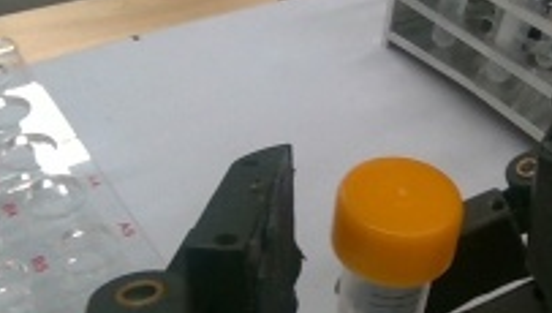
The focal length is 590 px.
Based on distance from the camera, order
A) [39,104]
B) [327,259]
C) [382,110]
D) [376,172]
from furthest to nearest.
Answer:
[382,110]
[327,259]
[39,104]
[376,172]

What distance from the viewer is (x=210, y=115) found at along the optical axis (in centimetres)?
33.1

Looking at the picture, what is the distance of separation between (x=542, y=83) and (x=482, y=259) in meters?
0.199

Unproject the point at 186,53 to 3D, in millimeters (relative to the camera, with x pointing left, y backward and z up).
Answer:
(54, -378, 64)

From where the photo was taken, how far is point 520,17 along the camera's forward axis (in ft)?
0.963

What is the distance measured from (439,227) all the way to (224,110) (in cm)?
25.2

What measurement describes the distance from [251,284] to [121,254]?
0.100m

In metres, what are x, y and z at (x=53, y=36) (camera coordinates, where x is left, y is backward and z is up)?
(0.149, -0.425, 0.081)

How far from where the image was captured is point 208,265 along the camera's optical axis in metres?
0.077

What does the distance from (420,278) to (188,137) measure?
23.1cm

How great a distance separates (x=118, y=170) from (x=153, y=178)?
1.8cm

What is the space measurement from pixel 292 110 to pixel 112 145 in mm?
97

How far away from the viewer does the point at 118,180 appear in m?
0.290

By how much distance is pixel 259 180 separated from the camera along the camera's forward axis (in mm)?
95

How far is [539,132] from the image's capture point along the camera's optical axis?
303 mm

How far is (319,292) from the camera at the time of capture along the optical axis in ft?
0.796

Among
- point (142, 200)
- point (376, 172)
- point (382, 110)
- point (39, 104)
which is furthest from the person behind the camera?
point (382, 110)

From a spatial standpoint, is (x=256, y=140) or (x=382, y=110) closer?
(x=256, y=140)

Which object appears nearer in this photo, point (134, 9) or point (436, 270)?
point (436, 270)

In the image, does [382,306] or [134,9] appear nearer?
[382,306]

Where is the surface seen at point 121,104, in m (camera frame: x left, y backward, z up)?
(0.083, -0.335, 0.028)

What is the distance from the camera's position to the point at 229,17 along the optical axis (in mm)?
415

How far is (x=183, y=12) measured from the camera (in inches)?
18.12
